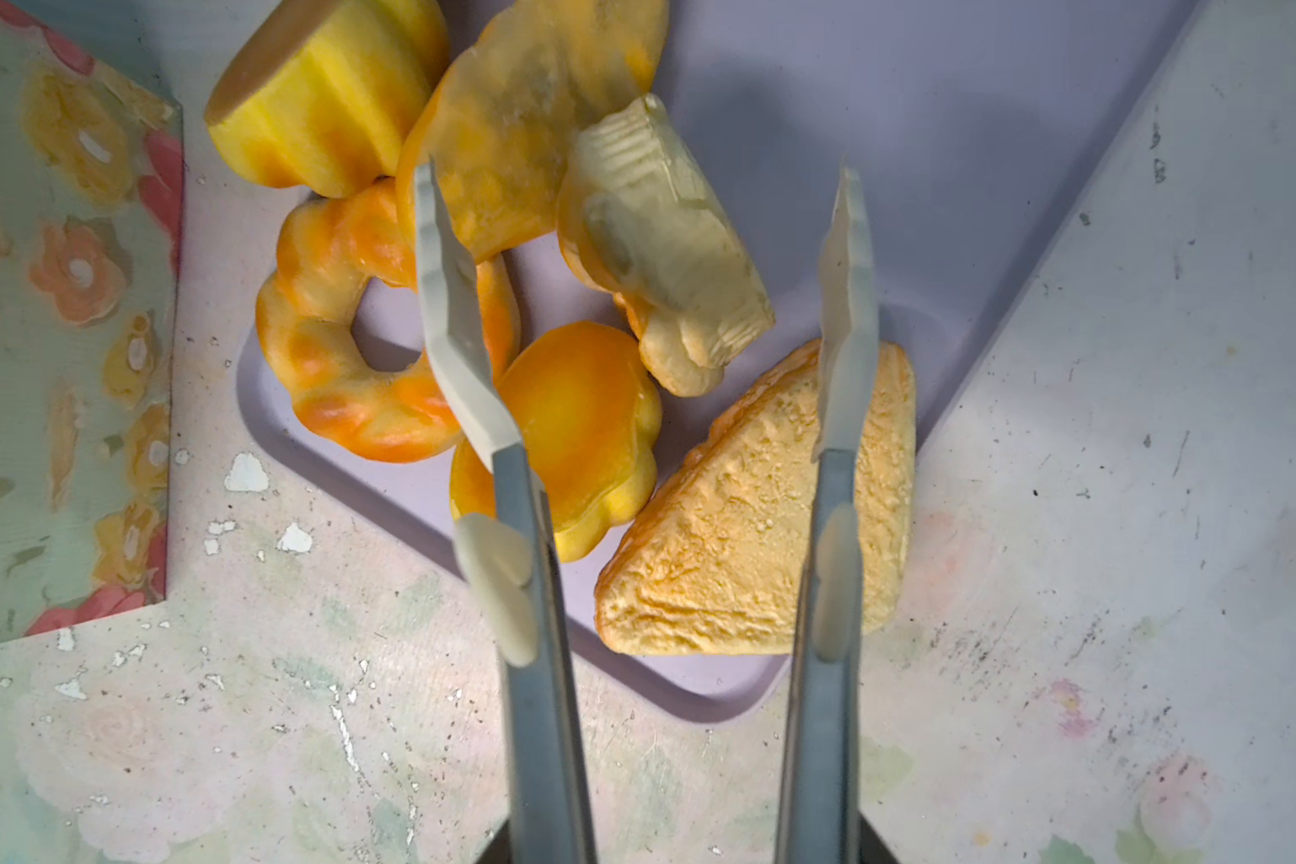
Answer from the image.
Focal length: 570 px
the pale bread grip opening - 4.2 centimeters
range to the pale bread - 16.1 centimeters
